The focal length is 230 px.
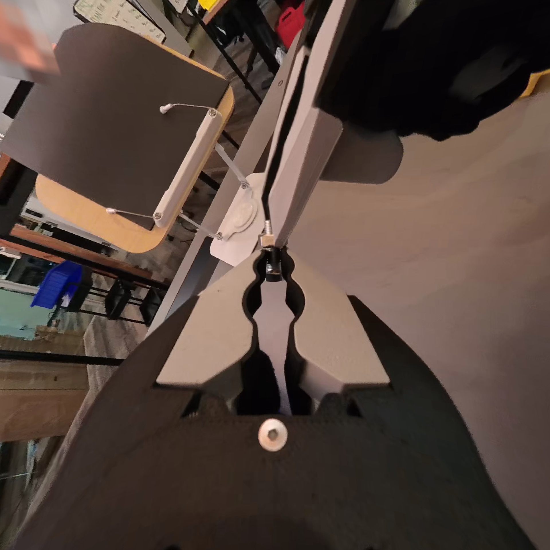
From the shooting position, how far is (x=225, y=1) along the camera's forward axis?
1741mm

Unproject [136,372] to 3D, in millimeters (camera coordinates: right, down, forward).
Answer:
(-39, 28, 66)

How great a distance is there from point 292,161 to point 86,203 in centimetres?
43.9

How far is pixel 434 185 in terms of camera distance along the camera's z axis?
0.930 feet

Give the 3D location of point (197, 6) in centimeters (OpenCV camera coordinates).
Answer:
(-66.1, -230.0, 197.4)

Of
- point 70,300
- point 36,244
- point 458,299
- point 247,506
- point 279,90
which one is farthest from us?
point 70,300

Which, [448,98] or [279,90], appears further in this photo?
[279,90]

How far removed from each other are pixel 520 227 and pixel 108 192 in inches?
21.52

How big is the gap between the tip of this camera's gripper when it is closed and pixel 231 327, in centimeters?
8.1

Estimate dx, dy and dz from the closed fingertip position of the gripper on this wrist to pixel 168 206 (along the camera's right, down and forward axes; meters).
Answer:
(-0.173, -0.096, 0.220)

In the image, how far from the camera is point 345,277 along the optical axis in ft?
1.049

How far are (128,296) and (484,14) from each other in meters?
2.181

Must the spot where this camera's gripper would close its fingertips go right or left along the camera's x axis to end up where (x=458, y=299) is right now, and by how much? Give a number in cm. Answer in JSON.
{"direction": "right", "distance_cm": 18.3}

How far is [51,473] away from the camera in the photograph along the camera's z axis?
2565mm

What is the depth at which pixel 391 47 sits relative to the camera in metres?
0.087

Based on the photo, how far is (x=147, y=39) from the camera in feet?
1.288

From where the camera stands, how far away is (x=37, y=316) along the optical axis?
385.5cm

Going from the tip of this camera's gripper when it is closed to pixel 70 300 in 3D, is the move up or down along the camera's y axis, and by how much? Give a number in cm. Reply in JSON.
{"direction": "down", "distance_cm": 19.8}

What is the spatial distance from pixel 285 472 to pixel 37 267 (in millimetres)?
6437

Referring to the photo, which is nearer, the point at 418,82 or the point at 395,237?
the point at 418,82

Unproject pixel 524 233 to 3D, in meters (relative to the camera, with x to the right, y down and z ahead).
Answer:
(0.234, -0.039, 0.216)

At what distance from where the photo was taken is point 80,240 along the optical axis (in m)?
3.541

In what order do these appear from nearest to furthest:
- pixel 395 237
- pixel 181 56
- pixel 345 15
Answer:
pixel 345 15
pixel 395 237
pixel 181 56

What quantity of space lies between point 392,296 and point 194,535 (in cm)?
27.9

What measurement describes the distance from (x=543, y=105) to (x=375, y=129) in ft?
0.957

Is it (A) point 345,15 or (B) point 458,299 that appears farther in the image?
(B) point 458,299

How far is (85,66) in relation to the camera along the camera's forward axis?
40.2 cm
